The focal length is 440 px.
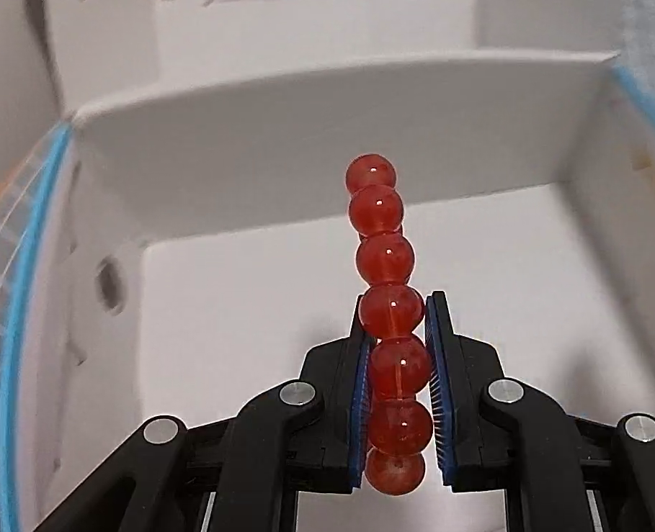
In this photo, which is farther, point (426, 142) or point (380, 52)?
point (380, 52)

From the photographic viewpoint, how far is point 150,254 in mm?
304

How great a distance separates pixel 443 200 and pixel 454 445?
0.26m

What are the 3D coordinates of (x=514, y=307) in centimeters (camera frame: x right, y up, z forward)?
(11.7, -2.9, 26.3)

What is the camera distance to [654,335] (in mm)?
226

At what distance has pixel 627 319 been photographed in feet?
0.81

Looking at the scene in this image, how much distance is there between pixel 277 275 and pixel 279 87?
0.401 feet

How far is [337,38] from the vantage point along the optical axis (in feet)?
1.33

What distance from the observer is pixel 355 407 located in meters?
0.08

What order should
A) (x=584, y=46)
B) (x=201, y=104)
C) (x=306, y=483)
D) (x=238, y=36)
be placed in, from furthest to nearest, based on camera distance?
1. (x=238, y=36)
2. (x=584, y=46)
3. (x=201, y=104)
4. (x=306, y=483)

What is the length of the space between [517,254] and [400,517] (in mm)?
187

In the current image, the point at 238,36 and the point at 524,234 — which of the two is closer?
the point at 524,234

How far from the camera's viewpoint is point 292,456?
0.07 meters

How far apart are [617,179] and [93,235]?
32.8 centimetres

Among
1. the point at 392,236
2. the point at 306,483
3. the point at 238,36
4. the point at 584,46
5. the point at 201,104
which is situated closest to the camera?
the point at 306,483

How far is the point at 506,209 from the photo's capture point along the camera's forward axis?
0.30 m

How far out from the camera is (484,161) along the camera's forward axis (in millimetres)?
280

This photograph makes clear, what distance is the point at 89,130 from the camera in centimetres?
21.6

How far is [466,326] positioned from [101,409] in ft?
0.71

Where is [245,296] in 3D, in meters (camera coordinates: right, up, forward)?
(-0.053, -0.020, 0.283)

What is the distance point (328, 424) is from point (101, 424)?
0.600 feet

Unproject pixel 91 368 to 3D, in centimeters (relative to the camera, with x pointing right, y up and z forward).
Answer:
(-12.6, -5.7, 20.7)

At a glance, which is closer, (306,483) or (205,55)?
(306,483)
